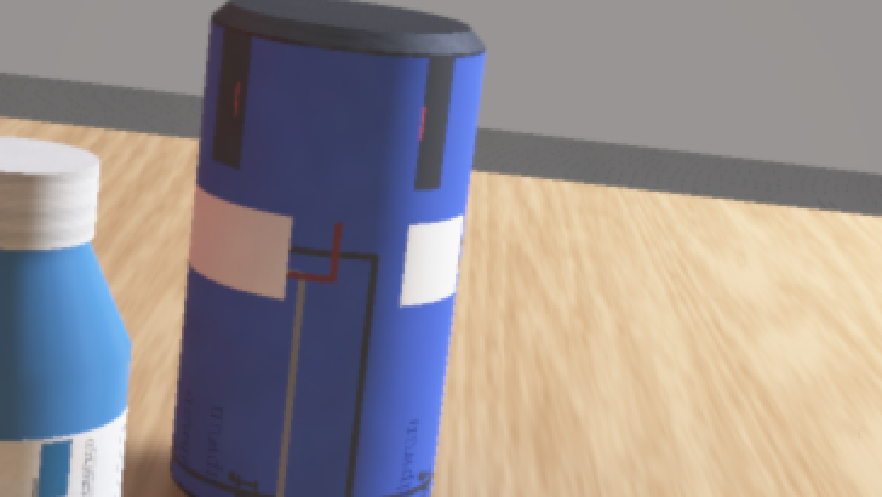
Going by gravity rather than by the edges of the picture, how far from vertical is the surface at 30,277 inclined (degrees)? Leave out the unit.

25

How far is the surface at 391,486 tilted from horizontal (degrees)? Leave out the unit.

90

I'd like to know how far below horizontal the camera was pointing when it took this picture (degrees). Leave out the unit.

13

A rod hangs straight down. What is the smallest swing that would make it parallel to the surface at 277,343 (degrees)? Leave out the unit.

0

